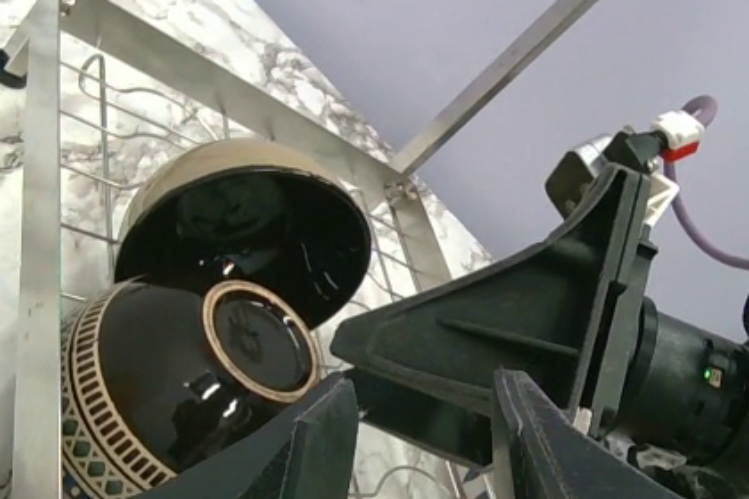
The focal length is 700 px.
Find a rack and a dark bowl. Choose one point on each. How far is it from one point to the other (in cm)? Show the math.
Rack: pixel (138, 91), depth ≈ 48.0 cm
Dark bowl: pixel (173, 373), depth ≈ 22.7 cm
Gap in the image plane ≈ 21.1 cm
Depth gap = 48.0 - 22.7 = 25.3 cm
Total distance = √(gap in the image plane² + depth gap²) = √(21.1² + 25.3²) = 32.9 cm
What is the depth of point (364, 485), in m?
0.427
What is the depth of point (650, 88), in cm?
76.3
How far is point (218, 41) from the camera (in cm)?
61.5
